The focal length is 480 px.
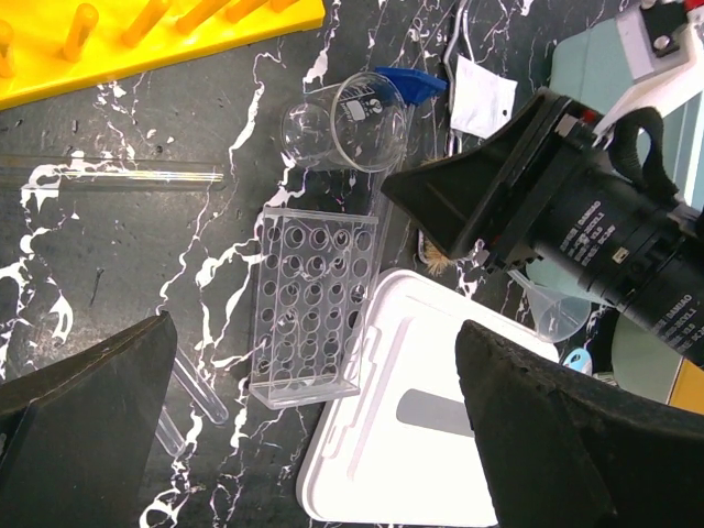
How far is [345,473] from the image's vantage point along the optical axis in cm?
38.4

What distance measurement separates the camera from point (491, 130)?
0.443 meters

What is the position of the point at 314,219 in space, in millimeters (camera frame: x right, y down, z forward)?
(-28, -32, 346)

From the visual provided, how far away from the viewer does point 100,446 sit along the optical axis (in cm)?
9.5

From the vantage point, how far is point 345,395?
360mm

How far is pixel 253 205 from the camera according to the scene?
1.049 ft

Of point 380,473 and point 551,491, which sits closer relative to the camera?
point 551,491

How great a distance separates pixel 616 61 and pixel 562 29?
9.3 centimetres

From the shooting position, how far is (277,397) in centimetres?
31.2

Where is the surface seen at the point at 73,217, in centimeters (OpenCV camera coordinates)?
(-15.6, -2.6, 25.5)

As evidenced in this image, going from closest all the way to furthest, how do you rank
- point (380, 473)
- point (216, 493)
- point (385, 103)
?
point (385, 103) < point (216, 493) < point (380, 473)

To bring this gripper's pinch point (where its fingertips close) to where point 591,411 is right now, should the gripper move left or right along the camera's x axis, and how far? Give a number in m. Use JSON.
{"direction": "right", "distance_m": 0.051}

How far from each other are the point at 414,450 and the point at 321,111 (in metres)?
0.301

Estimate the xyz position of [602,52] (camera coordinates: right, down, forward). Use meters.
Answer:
(0.224, -0.190, 0.441)

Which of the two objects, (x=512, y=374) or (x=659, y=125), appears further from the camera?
(x=659, y=125)

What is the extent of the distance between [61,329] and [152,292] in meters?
0.054

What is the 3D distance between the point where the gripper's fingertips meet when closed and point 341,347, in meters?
0.231

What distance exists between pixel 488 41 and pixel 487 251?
0.251 metres

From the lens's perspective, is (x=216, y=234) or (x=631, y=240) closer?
(x=631, y=240)

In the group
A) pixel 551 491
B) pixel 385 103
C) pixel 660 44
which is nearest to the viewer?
pixel 551 491

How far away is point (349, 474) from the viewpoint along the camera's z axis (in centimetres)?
38.7

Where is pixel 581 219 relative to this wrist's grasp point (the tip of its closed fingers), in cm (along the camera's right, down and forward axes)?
(12.8, -4.2, 9.8)

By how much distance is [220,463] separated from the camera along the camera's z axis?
13.04 inches

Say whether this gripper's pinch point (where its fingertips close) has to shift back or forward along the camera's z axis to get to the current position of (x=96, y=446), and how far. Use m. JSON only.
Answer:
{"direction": "back", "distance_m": 0.056}

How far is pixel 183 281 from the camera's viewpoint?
0.298 metres

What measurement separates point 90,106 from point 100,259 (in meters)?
0.086

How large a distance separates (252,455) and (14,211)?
0.227 m
